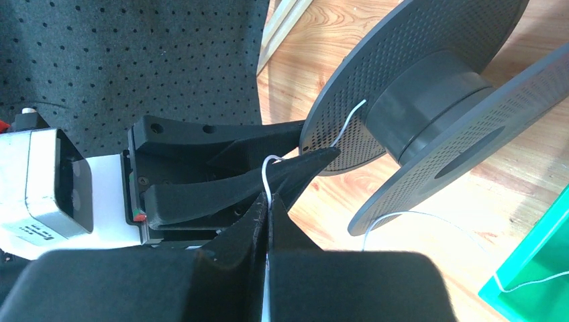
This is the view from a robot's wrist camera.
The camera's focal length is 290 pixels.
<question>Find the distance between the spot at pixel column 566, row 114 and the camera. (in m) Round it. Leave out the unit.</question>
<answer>0.23</answer>
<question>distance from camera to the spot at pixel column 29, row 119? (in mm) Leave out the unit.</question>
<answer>127</answer>
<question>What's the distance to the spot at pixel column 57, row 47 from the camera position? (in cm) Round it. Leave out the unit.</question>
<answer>30</answer>
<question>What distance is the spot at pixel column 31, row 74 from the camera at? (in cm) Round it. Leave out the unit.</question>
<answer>30</answer>
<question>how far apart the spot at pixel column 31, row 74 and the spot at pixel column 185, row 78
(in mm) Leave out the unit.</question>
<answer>179</answer>
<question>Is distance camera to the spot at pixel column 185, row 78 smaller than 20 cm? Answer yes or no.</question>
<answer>no</answer>
